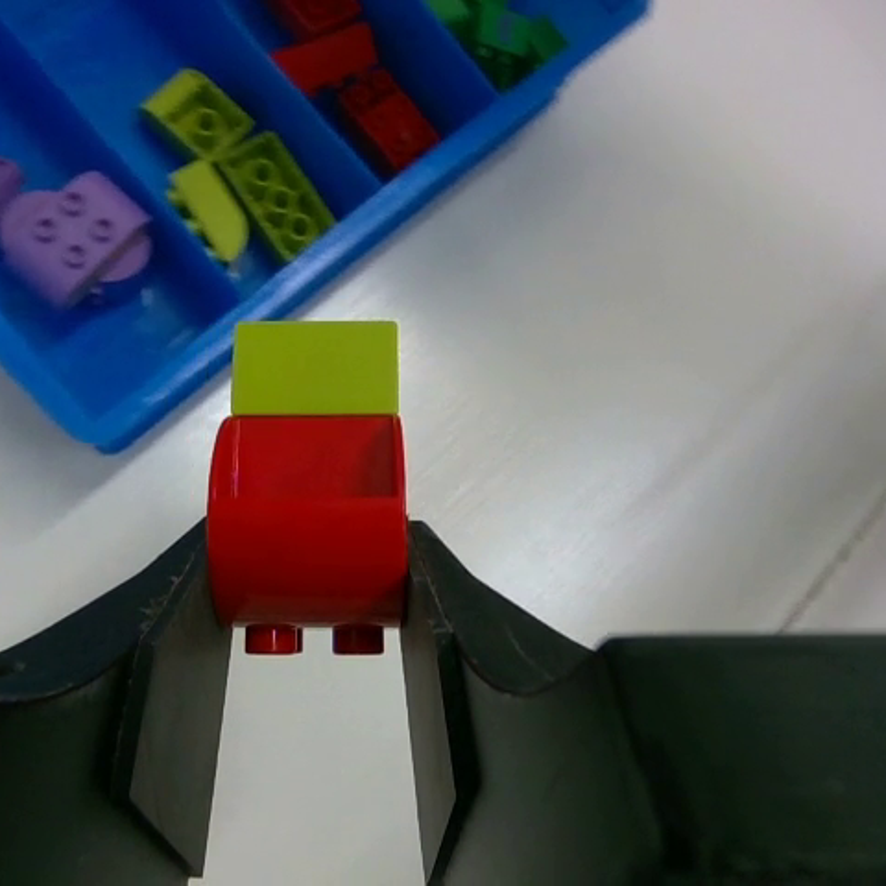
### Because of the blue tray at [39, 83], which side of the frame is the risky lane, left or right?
left

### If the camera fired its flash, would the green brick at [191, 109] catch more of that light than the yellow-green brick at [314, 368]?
no

